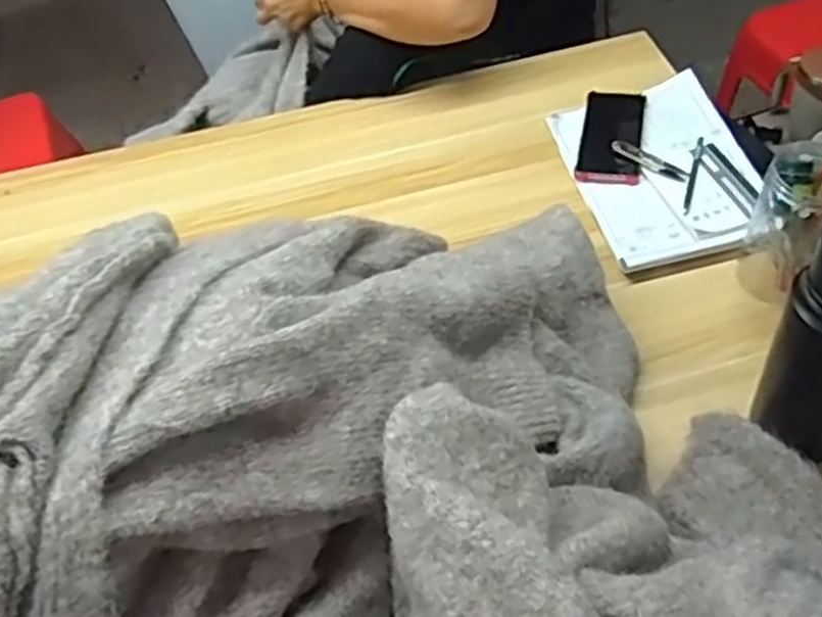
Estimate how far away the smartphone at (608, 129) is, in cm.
98.0
